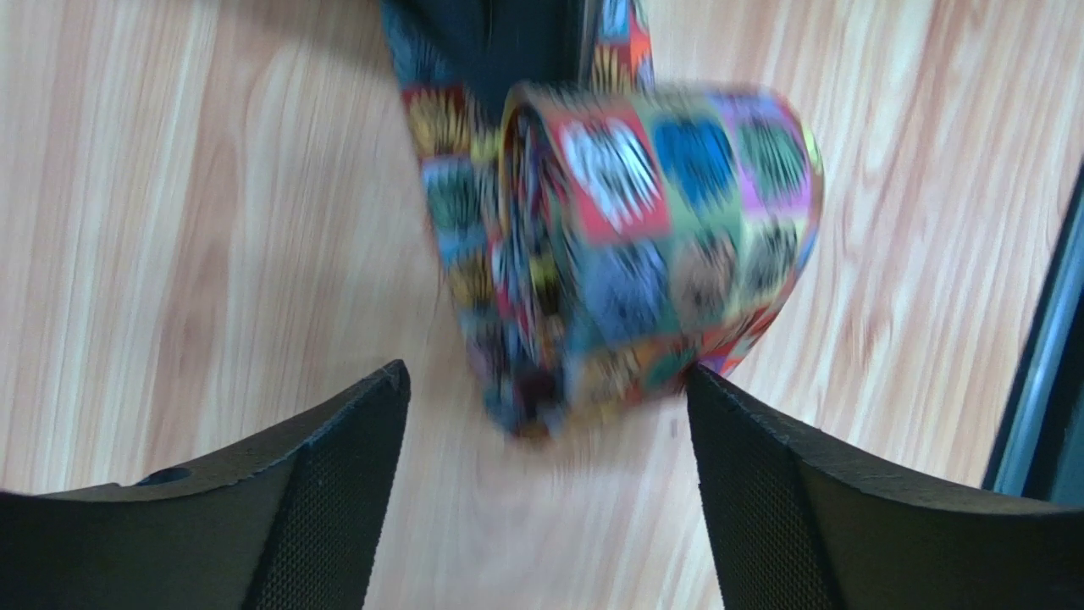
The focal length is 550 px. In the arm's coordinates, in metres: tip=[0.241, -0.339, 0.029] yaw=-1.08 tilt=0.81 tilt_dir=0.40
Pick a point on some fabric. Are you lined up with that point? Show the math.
Fabric: at (687, 187)
Going straight down, the gripper lands at: (546, 380)
Offset right in the image: about 0.022 m
Offset up in the image: about 0.045 m
Image right, in the arm's axes = (cos(yaw), sin(yaw)) = (cos(-1.08), sin(-1.08)) = (0.471, -0.882)
Image up, in the arm's axes = (-sin(yaw), cos(yaw)) = (0.882, 0.471)
Move = offset right * image right + offset up * image up = 0.022 * (0.471, -0.882) + 0.045 * (0.882, 0.471) = (0.050, 0.002) m
Goal = tip + move = (0.241, -0.339) + (0.050, 0.002) = (0.291, -0.337) m
Length of the move = sqrt(0.050^2 + 0.002^2) = 0.050 m
Lined up (within 0.02 m)? 0.050 >= 0.02, so no
